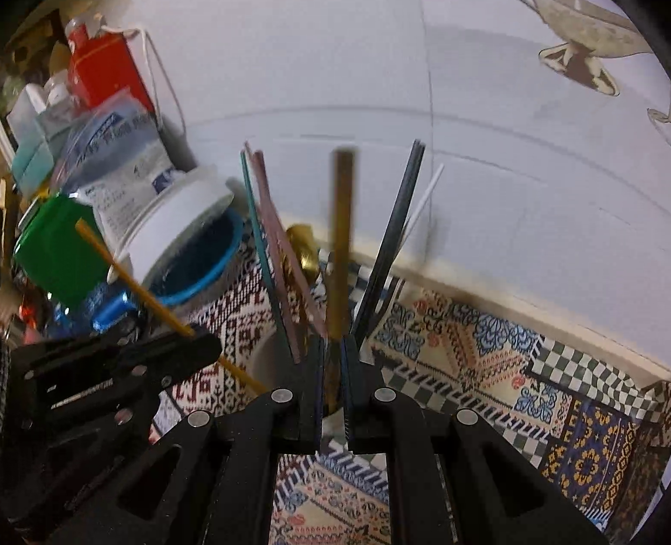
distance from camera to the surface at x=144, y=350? 95mm
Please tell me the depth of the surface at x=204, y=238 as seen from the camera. 370mm
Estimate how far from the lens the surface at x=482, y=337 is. 235mm
